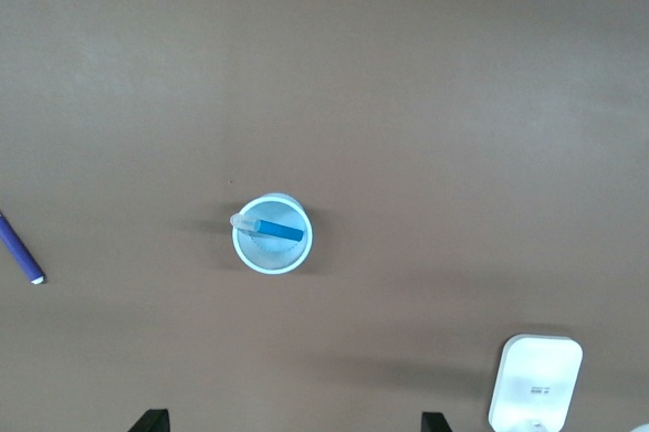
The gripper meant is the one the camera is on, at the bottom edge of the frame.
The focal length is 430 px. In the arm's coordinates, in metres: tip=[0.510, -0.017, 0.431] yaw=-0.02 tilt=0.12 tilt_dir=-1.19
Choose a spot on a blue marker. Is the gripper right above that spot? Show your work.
Blue marker: at (275, 231)
Going straight down, the gripper lands at: (301, 250)
Offset right in the picture: about -0.030 m
Offset up in the picture: about 0.020 m
Picture right, in the arm's axes = (cos(yaw), sin(yaw)) = (cos(-0.02), sin(-0.02)) = (1.000, -0.020)
Picture up, in the arm's axes = (-sin(yaw), cos(yaw)) = (0.020, 1.000)
Move = offset right * picture right + offset up * picture up = -0.030 * (1.000, -0.020) + 0.020 * (0.020, 1.000) = (-0.030, 0.021) m
Target = tip + move = (0.510, -0.017) + (-0.030, 0.021) = (0.480, 0.004) m
Length of the move = sqrt((-0.030)^2 + 0.021^2) = 0.037 m
Lined up (within 0.02 m)? 0.037 >= 0.02, so no
